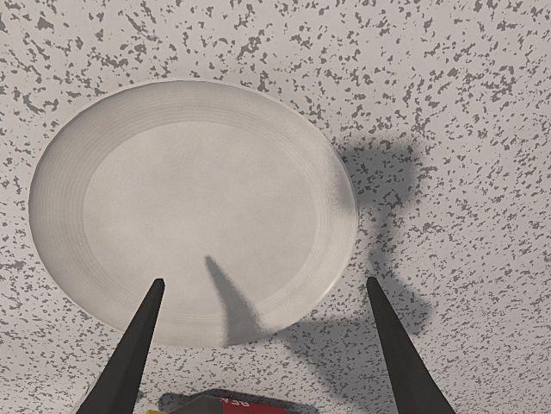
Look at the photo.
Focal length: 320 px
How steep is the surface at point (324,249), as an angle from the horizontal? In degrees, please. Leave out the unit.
21
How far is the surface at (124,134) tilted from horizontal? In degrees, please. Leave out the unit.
19
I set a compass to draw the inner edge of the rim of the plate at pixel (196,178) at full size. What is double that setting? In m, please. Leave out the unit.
0.169
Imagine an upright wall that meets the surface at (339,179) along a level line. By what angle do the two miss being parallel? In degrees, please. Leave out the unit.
56
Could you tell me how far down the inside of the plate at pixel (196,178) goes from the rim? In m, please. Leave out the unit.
0.011
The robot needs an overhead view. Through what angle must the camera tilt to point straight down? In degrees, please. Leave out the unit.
31
